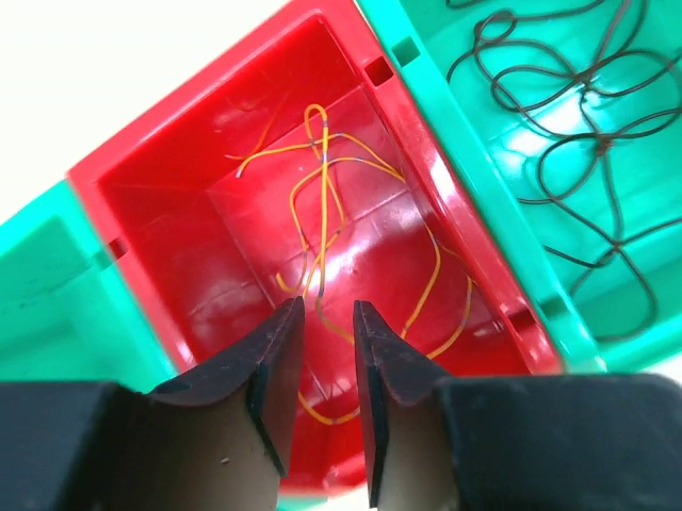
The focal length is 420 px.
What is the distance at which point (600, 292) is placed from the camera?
188 millimetres

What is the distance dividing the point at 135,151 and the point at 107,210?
2.5cm

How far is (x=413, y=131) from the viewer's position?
120 millimetres

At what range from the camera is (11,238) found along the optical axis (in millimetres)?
158

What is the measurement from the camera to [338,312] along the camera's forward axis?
0.214 m

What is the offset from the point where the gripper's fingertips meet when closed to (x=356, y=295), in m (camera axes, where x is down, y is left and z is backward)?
(0.001, -0.012, -0.062)

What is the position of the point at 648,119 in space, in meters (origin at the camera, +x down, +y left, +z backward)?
(-0.060, -0.129, -0.175)

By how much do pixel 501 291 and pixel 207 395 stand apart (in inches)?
3.44

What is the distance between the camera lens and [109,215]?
0.490ft

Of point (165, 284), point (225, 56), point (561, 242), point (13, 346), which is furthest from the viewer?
point (13, 346)

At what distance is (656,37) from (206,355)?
8.75 inches

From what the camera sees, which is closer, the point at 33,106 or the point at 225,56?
the point at 225,56

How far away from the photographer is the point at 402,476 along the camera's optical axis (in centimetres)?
5.5

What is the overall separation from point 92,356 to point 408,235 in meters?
0.196

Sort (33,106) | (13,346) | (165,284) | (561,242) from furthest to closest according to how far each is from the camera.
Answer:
1. (33,106)
2. (13,346)
3. (561,242)
4. (165,284)

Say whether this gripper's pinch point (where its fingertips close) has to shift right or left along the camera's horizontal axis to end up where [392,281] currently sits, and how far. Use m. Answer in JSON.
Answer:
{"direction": "right", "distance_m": 0.030}

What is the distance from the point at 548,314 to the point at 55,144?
0.882ft

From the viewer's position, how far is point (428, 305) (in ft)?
0.672

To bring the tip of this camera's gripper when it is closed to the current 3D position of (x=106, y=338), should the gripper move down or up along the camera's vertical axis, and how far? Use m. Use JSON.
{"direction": "down", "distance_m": 0.028}

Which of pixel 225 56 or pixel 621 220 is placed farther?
pixel 621 220

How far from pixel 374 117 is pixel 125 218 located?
0.383ft

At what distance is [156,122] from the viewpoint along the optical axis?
0.138 meters

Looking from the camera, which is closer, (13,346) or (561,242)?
(561,242)

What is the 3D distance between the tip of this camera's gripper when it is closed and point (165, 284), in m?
0.066

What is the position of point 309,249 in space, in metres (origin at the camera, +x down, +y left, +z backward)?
(-0.006, 0.018, -0.212)

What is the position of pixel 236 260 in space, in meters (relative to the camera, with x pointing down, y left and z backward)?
(-0.001, 0.055, -0.212)

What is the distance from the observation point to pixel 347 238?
0.681 feet
